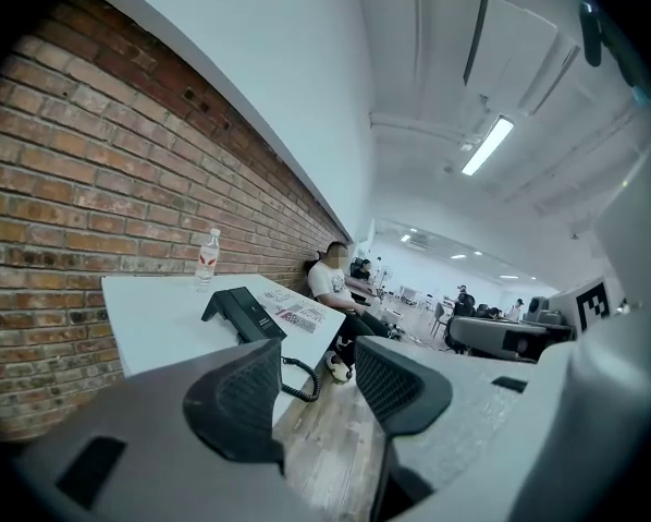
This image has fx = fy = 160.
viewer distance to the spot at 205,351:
10.7 in
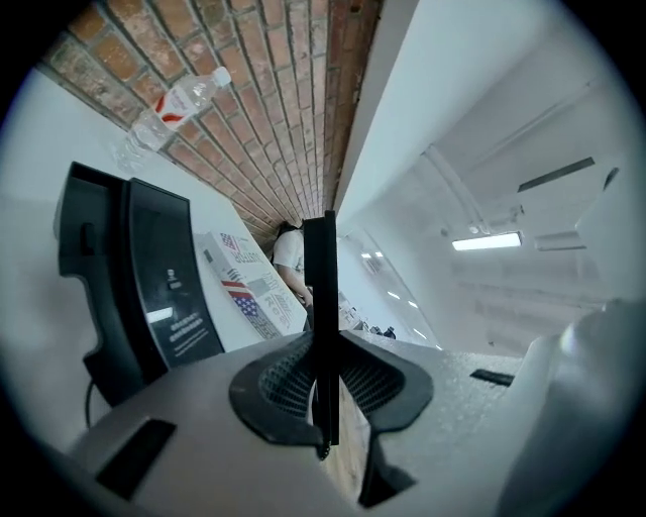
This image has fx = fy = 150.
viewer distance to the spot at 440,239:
102.0 in
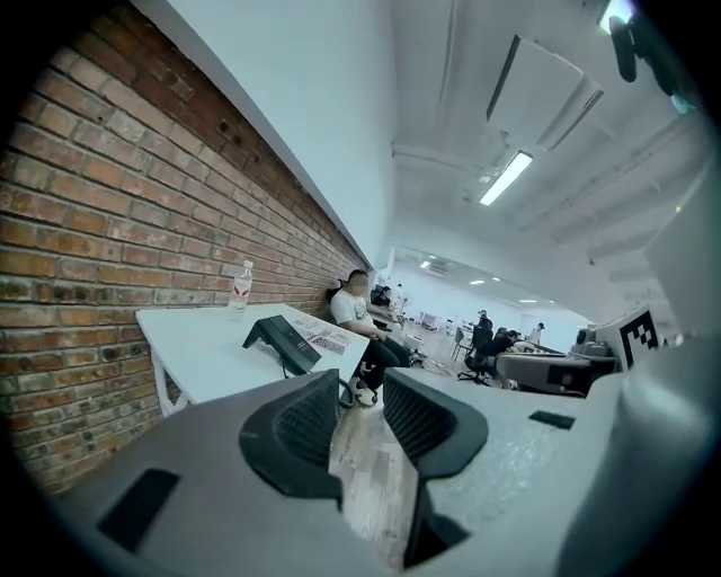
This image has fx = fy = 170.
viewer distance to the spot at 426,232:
130.3 in
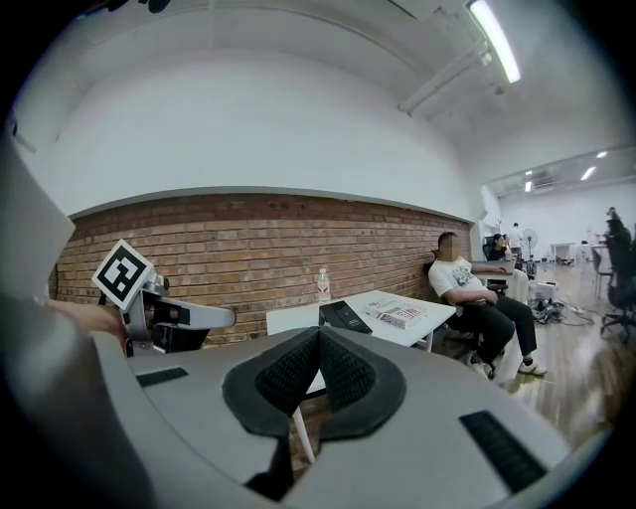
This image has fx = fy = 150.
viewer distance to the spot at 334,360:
3.3 in
